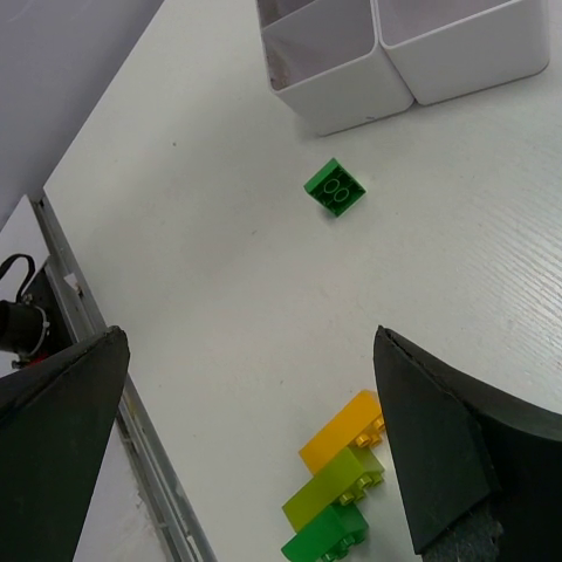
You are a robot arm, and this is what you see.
<question>If the photo were a map with north at the top, would the yellow brick at (356, 426) be south of the green brick at (333, 186)?</question>
<answer>Yes</answer>
<question>Suppose the green brick at (333, 186) was the goal and the gripper had been traveling to the left as the camera sees it. Has it stopped short or overshot?</question>
<answer>Overshot</answer>
<question>With scissors working down from the picture's top, which of the yellow brick at (356, 426) or the green brick at (333, 186) do they reach first?</question>
<answer>The green brick</answer>
